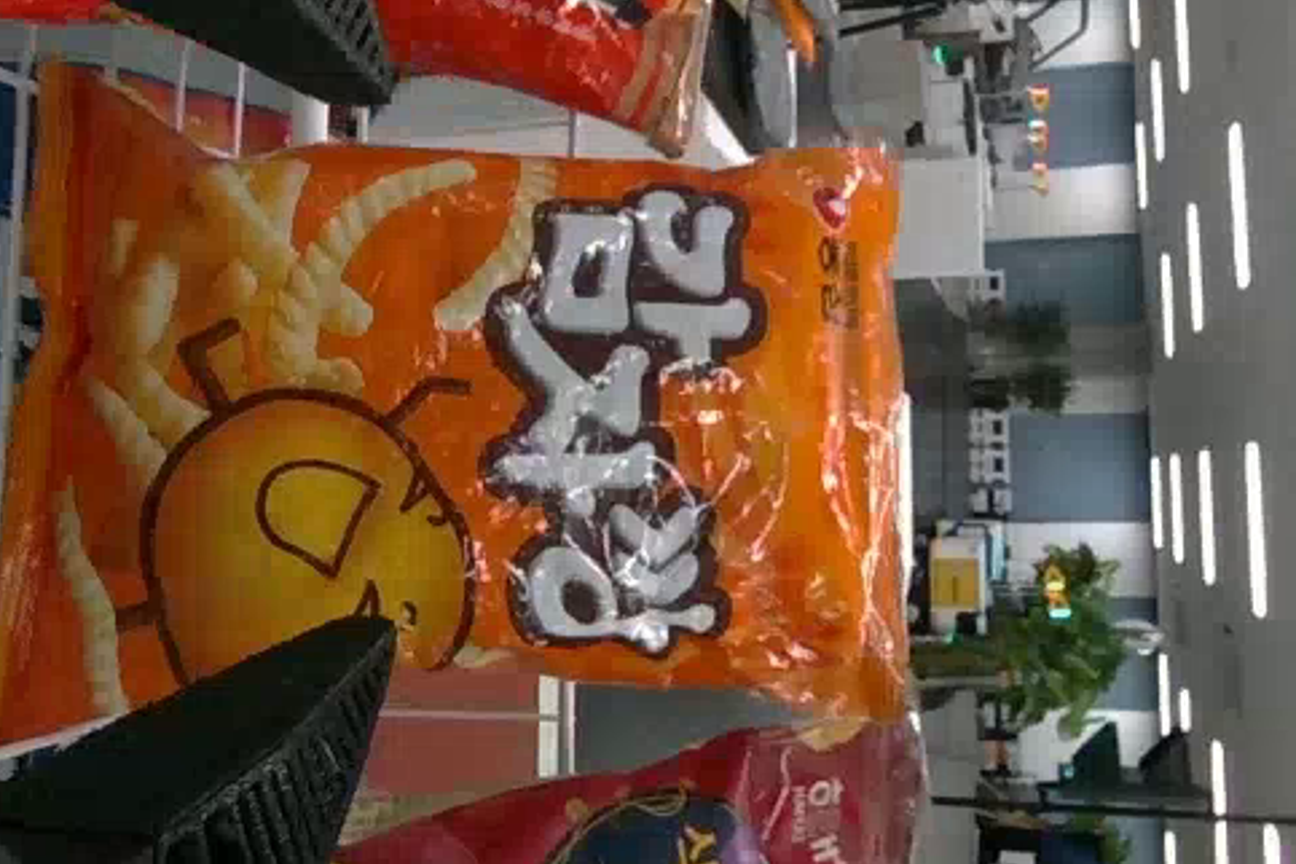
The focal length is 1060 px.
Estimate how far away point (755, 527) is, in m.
0.277
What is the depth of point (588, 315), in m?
0.268
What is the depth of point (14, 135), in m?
0.255
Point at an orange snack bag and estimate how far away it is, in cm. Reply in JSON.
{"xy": [556, 414], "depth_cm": 26.4}
